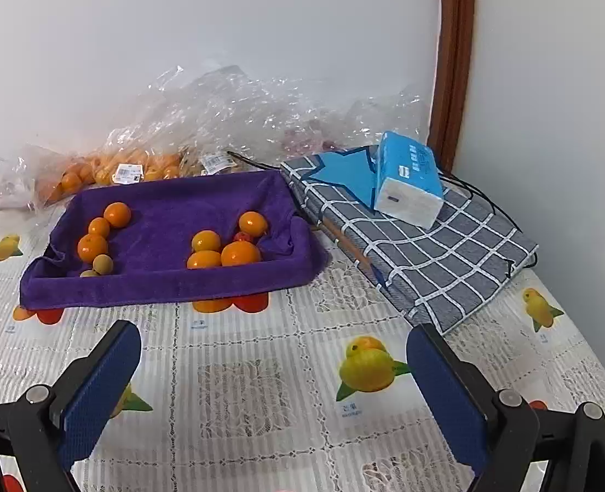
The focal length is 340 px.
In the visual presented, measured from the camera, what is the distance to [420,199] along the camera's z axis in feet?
1.371

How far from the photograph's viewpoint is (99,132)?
54.4cm

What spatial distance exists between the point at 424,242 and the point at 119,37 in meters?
0.614

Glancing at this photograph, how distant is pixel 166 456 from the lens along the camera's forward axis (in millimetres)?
216

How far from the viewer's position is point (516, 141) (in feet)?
1.692

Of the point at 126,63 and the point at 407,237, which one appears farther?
the point at 126,63

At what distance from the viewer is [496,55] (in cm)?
49.0

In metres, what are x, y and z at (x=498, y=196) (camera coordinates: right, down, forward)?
(0.398, -0.093, 0.594)

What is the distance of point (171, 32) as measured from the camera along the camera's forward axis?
1.581ft

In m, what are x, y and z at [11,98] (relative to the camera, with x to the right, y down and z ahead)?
(-0.594, -0.301, 0.447)

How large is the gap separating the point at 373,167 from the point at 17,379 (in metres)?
0.571

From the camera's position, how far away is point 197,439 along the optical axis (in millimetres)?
232

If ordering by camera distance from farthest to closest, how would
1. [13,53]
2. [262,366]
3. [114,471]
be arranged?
[13,53] → [262,366] → [114,471]

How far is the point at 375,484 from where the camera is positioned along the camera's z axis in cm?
20.9

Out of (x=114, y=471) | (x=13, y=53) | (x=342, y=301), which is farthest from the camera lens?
(x=13, y=53)

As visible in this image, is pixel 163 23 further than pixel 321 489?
Yes

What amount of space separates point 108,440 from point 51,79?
2.084 feet

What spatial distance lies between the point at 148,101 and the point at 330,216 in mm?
409

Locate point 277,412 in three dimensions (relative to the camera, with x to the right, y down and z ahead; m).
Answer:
(-0.018, 0.139, 0.258)

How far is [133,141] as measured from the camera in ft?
1.770

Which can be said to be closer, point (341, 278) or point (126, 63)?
point (341, 278)

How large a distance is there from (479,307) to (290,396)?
8.77 inches

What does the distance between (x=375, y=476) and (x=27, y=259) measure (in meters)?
0.510
